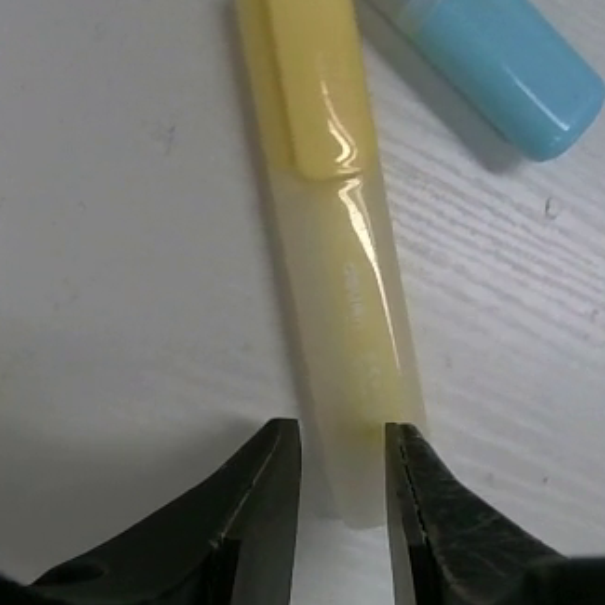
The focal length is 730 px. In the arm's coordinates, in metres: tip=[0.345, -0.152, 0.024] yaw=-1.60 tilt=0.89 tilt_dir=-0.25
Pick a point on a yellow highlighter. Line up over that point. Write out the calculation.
Yellow highlighter: pixel (298, 28)
Where the gripper would land: (332, 431)
Error right in the picture ≈ -0.007 m
Error up in the picture ≈ 0.081 m
Picture right, in the arm's axes = (cos(yaw), sin(yaw)) = (cos(-1.60), sin(-1.60)) = (-0.029, -1.000)
Picture up, in the arm's axes = (-sin(yaw), cos(yaw)) = (1.000, -0.029)
Move = error right * picture right + error up * picture up = -0.007 * (-0.029, -1.000) + 0.081 * (1.000, -0.029) = (0.081, 0.005) m
New position = tip + move = (0.345, -0.152) + (0.081, 0.005) = (0.426, -0.147) m
Distance to move = sqrt(0.081^2 + 0.005^2) = 0.081 m
Lined up before moving (within 0.02 m)? 0.081 >= 0.02, so no
